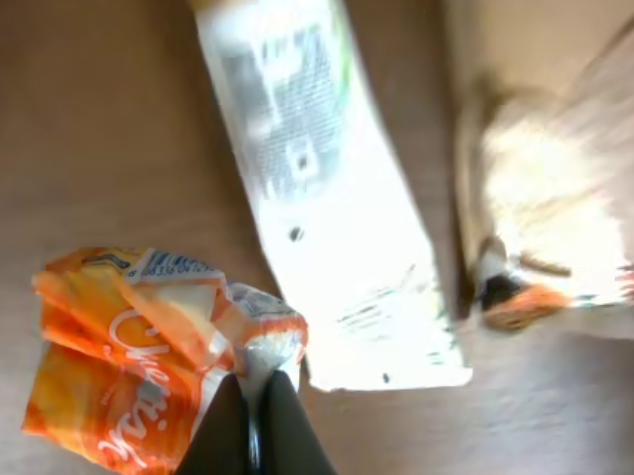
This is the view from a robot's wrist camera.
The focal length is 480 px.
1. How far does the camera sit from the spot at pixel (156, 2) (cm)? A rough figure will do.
19 centimeters
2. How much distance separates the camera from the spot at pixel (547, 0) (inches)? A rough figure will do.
9 inches
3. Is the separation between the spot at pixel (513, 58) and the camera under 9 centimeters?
No
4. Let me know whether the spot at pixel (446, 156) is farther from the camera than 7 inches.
Yes
